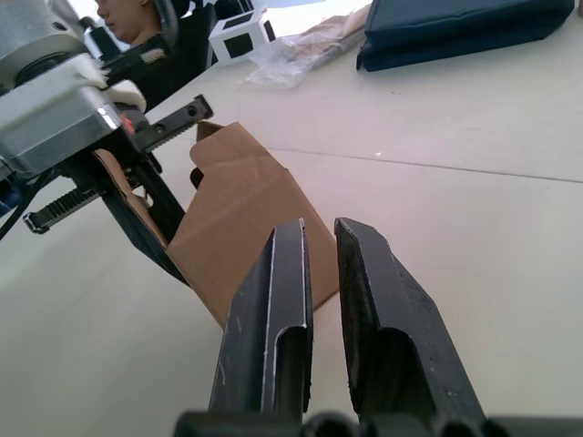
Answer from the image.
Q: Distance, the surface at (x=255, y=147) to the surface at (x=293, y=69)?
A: 0.411 metres
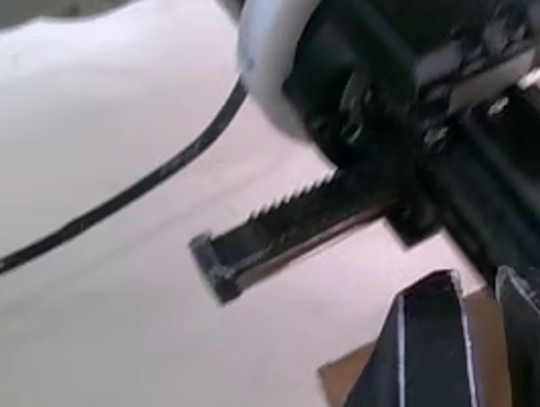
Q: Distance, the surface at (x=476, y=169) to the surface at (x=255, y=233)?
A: 0.041 metres
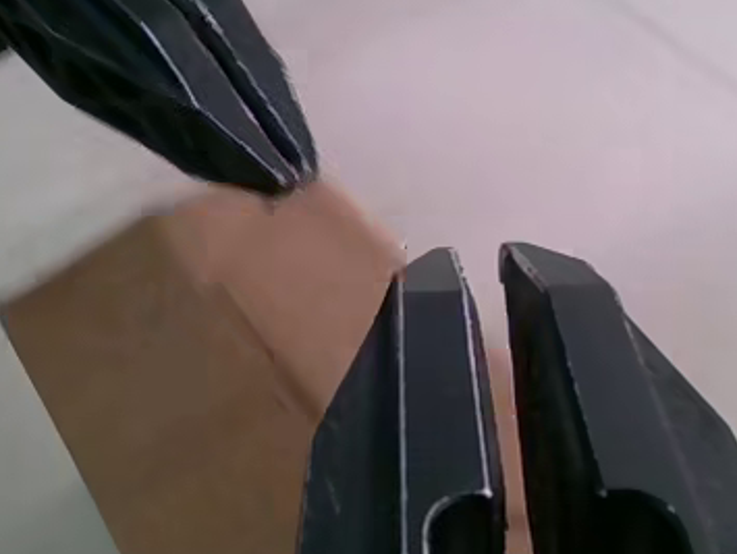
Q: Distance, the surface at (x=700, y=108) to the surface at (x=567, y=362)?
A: 0.255 metres
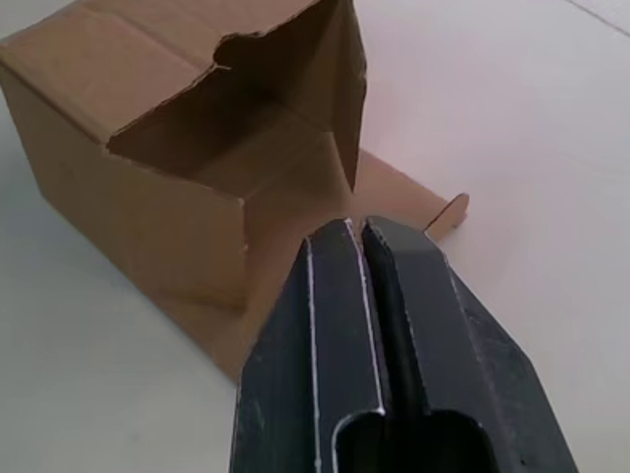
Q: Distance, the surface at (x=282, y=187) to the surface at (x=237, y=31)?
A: 0.069 metres
